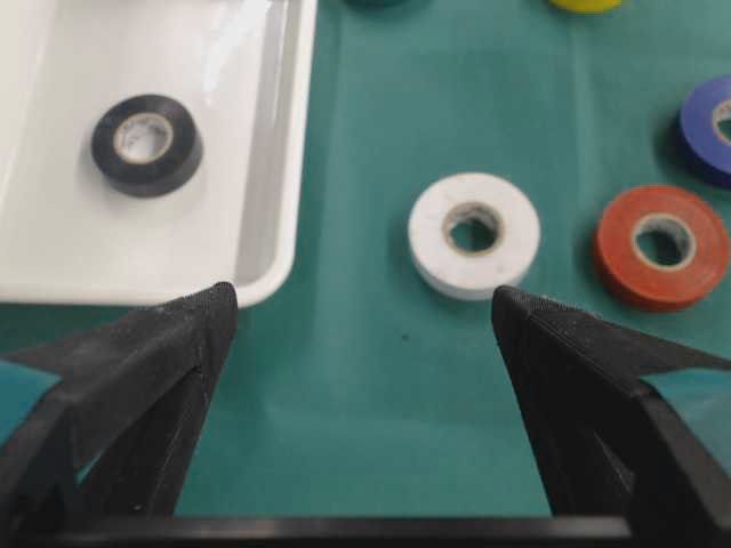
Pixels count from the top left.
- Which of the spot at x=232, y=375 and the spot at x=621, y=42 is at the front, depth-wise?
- the spot at x=232, y=375
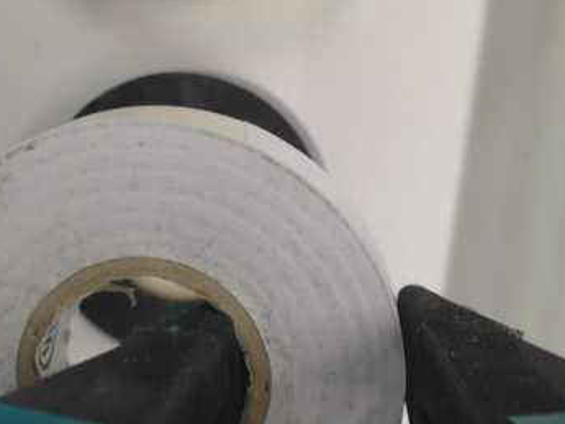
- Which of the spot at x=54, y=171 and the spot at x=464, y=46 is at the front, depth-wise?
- the spot at x=54, y=171
